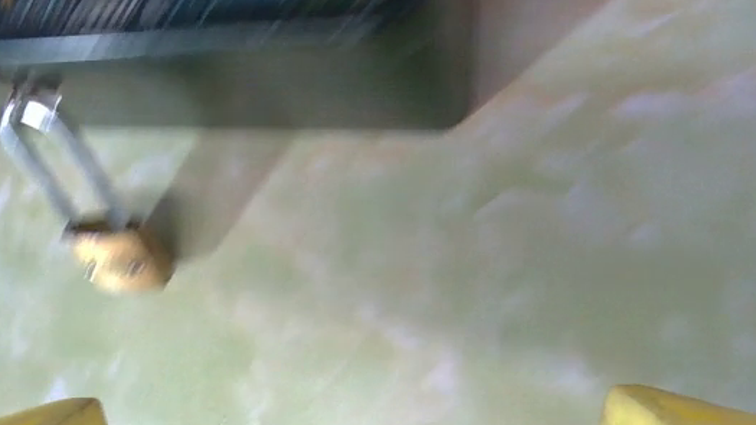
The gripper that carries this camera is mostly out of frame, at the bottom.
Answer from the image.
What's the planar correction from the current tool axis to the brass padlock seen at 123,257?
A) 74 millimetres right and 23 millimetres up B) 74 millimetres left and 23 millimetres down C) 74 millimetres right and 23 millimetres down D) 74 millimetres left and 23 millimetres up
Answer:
B)
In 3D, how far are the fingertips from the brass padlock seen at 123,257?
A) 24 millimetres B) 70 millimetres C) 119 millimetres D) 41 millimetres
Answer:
C)
